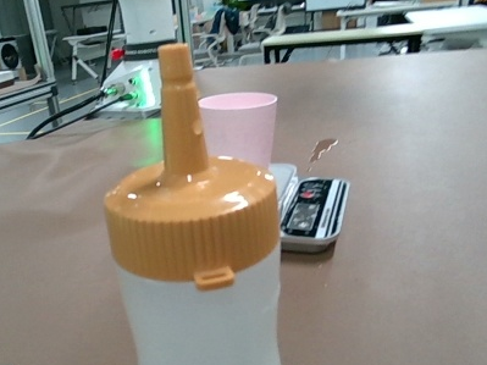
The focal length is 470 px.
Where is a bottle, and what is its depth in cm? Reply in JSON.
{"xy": [192, 219], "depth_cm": 11.8}
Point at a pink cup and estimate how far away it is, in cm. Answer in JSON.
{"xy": [238, 120], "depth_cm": 41.7}
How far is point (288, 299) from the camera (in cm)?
35.1
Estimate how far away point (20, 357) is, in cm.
32.4
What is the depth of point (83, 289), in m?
0.40
